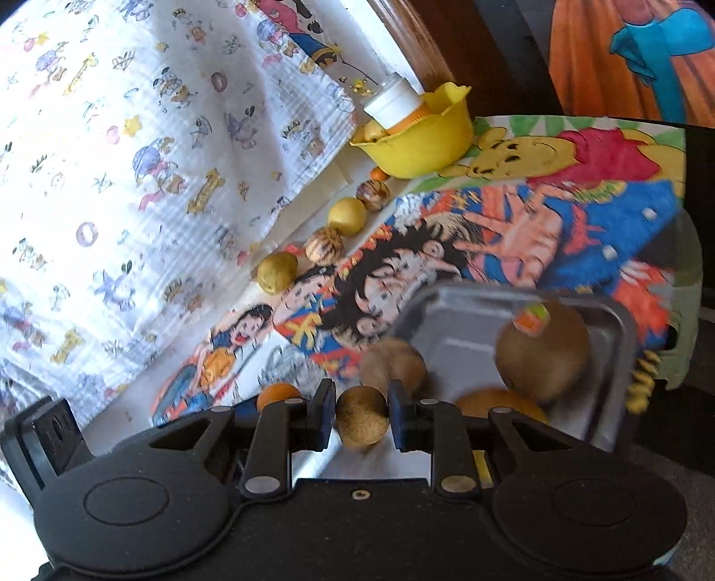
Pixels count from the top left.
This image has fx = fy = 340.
Q: In OpenGL-style texture coordinates with v = 0 at the bottom of the image, which has the smaller v, the striped fruit located at (324, 246) or the small brown round fruit located at (361, 408)? Format: JSON
A: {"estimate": "the small brown round fruit"}
Q: If an ultrasonic sensor beside the lens pinged both, which echo would return first: the small brown round fruit located at (361, 408) or the striped fruit located at (324, 246)? Format: JSON
A: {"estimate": "the small brown round fruit"}
Q: To stretch a string straight from the camera to one object, which needs the shorter string, the small brown round fruit located at (361, 408) or the striped fruit located at (324, 246)? Format: JSON
A: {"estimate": "the small brown round fruit"}
